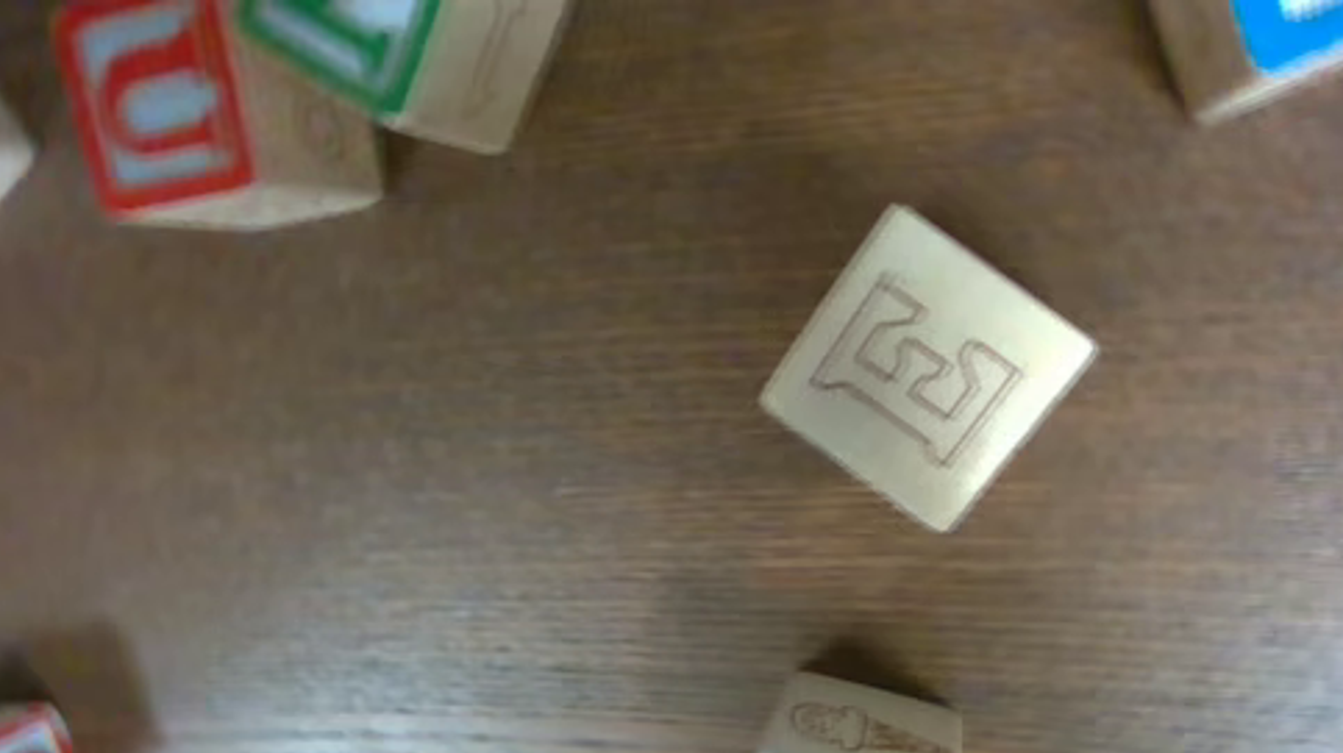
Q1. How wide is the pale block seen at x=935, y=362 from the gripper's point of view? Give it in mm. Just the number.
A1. 30

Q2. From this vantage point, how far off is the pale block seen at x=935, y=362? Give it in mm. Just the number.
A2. 113

